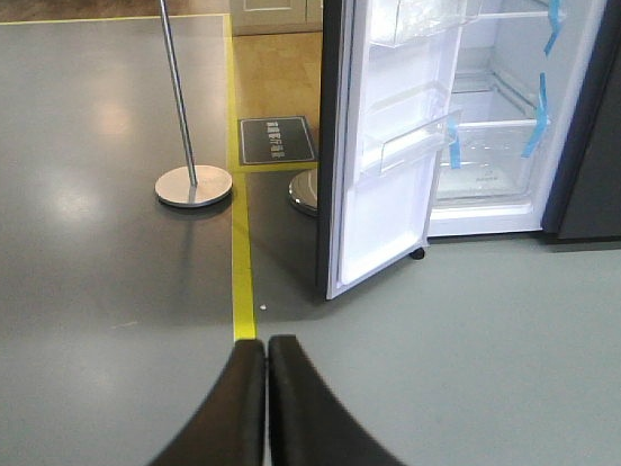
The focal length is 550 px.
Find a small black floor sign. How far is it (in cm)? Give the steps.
Pixel: (279, 140)
Endpoints: (241, 142), (309, 138)
Span in the image = √((309 - 241)² + (142 - 138)²) = 68 px
Real span ≈ 28.3 cm
Depth = focal length · real span / span in the image = 550 · 28.3 / 68 = 228.9 cm
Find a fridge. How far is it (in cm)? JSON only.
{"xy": [421, 53], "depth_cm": 116.2}
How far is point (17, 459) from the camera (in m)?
1.113
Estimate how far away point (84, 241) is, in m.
1.738
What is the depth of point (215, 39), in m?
3.550
